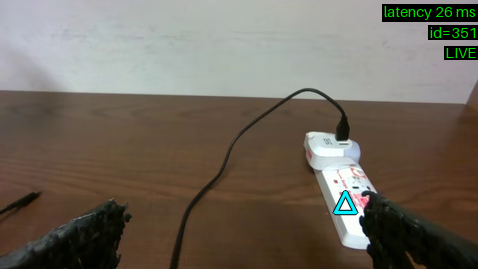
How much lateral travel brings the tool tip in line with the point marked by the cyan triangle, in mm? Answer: 131 mm to the right.
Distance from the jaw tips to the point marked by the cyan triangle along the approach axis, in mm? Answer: 161 mm.
